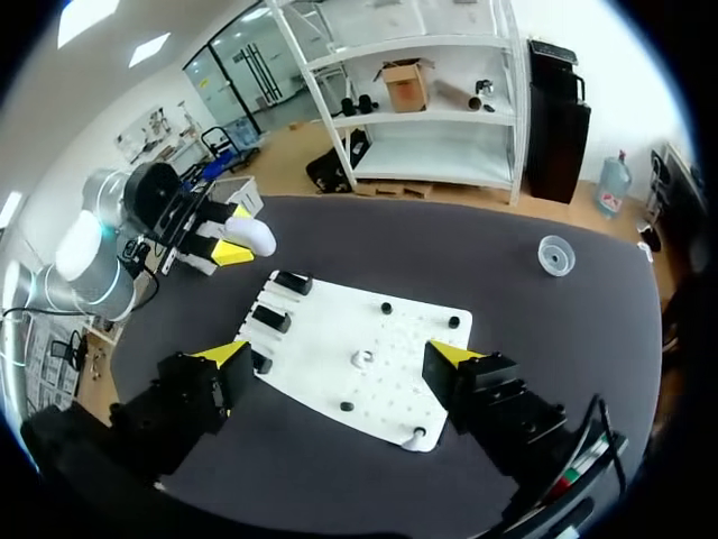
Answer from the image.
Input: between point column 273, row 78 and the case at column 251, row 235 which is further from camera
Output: point column 273, row 78
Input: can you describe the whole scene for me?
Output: a white board with black and white pieces on it lies on a dark table, with black and yellow gripper fingers on either side. a grey and white robot arm holding something white is on the left, and a small clear cup sits on the right. behind the table there's a white shelving unit with a cardboard box and a few other things on it.
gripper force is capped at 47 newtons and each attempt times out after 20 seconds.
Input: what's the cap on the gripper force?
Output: the gripper force is capped at 47 newtons.
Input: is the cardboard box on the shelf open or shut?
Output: it's open
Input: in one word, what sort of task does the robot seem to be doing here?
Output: assembly
